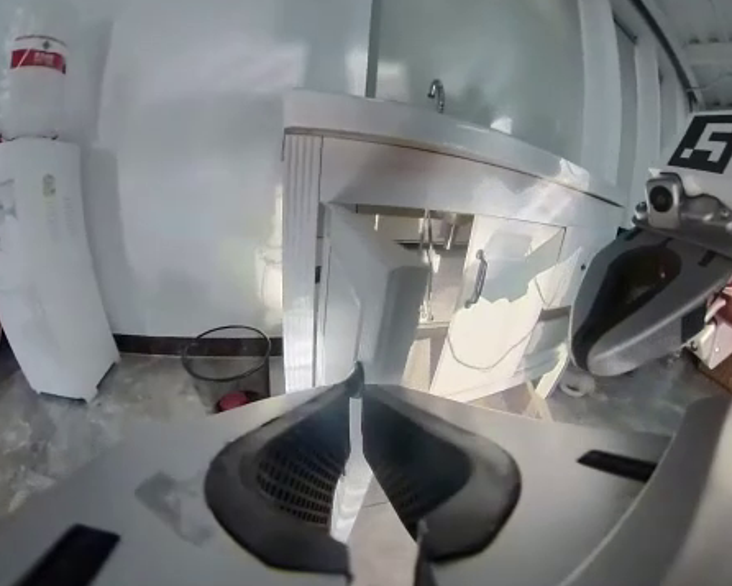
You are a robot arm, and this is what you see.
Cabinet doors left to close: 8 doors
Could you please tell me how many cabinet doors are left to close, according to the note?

There are 8 doors left to close.

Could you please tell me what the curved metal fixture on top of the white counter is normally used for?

It is a faucet, normally used for running water.

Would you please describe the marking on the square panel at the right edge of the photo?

It has a blocky black-and-white pattern, like a fiducial marker.

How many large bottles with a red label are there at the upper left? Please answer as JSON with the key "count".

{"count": 1}

From this vantage point, how far off is the point at (233, 97)? I need it in cm.

around 55.4 cm

Looking at this photo, what's the depth of the sink at (393, 127)? I need it in cm.

around 28.4 cm

